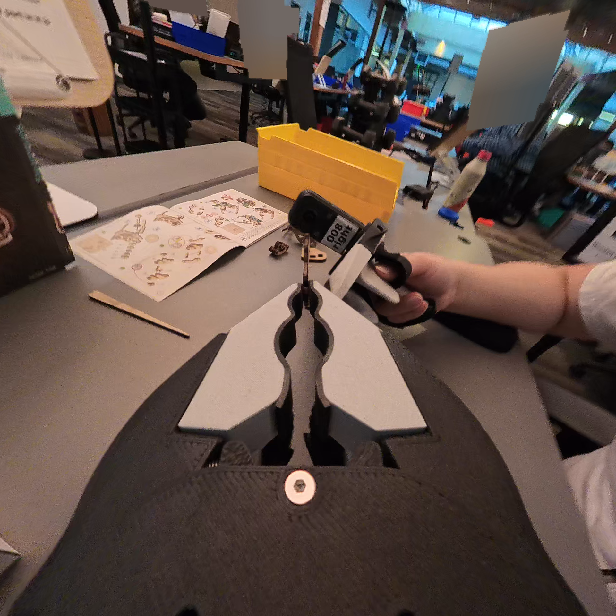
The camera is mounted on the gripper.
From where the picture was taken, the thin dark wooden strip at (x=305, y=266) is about 5.8 in away.
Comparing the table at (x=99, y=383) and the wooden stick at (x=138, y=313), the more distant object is the wooden stick.
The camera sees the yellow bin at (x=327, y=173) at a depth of 19.1 in.
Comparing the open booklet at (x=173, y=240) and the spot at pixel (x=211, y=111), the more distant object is the spot at pixel (x=211, y=111).
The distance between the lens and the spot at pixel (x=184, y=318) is 10.1 in.
